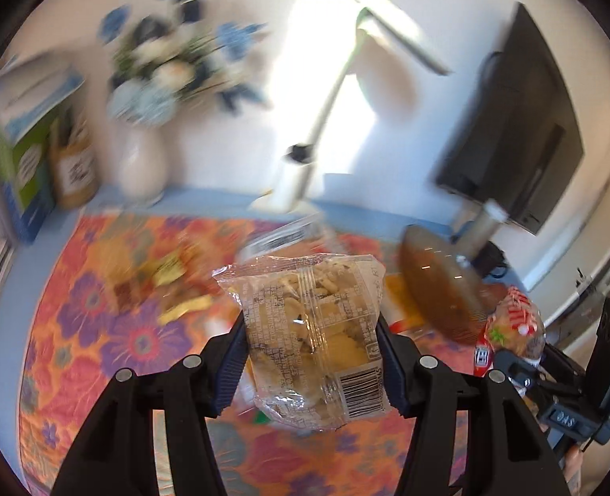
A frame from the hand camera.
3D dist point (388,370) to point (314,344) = 3cm
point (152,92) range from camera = 24cm
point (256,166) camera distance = 47cm
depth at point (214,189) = 48cm
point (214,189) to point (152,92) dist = 26cm
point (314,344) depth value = 9cm
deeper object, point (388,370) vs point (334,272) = point (334,272)
